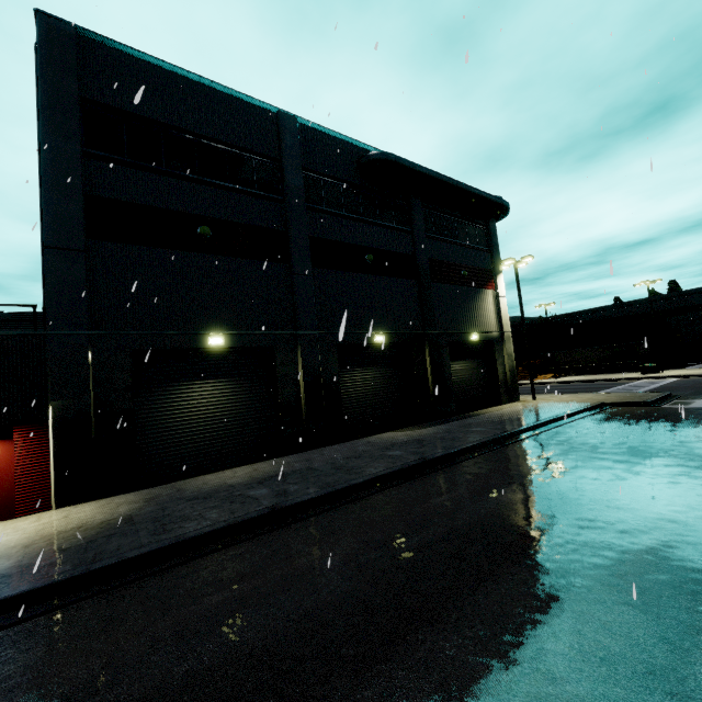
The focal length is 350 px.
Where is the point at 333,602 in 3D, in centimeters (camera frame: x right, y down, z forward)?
(-23, 344, 479)

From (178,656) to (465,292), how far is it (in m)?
22.0

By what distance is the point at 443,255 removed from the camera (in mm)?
21719

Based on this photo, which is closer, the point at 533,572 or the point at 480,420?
the point at 533,572

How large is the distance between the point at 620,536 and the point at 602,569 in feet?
3.95

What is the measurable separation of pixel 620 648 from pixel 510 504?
13.2 feet

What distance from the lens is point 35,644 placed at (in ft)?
15.0

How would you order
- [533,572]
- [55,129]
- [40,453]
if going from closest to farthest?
[533,572] < [40,453] < [55,129]

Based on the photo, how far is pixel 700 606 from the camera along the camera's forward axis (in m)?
4.05

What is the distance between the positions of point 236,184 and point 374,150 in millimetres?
7778

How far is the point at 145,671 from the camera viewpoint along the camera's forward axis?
391 cm

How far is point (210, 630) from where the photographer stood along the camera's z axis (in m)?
4.49

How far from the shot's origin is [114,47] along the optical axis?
12102mm

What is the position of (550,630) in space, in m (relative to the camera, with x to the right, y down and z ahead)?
(2.23, 3.12, 3.92)

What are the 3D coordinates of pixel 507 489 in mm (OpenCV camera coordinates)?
(3740, 3320, 8398)

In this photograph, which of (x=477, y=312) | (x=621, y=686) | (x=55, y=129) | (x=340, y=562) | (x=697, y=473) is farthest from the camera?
(x=477, y=312)

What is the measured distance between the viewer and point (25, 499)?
9.45m

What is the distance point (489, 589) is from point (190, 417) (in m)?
10.8

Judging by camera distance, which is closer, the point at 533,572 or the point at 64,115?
the point at 533,572

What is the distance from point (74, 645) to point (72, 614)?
2.81 ft

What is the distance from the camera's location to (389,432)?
16.8m

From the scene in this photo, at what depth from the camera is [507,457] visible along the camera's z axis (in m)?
11.2

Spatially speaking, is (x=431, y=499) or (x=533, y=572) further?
(x=431, y=499)
